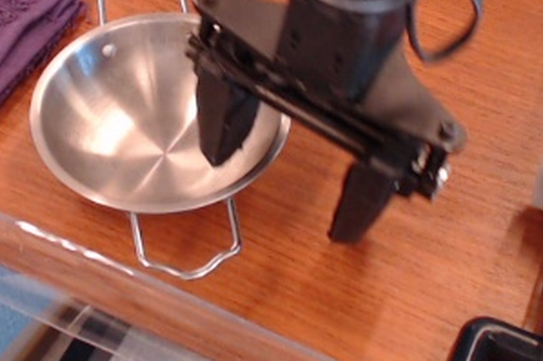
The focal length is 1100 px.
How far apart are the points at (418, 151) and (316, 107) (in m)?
0.037
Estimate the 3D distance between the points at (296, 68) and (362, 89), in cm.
2.2
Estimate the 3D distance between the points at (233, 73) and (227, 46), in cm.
1.0
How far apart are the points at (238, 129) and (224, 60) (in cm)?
4.0
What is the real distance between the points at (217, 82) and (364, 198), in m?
0.063
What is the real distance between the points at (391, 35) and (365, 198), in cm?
5.5
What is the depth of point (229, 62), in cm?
37.9
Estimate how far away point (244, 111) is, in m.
0.404
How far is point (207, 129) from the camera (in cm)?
39.9
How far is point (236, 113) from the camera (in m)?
0.397
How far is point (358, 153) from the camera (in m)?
0.372
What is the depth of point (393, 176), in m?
0.355
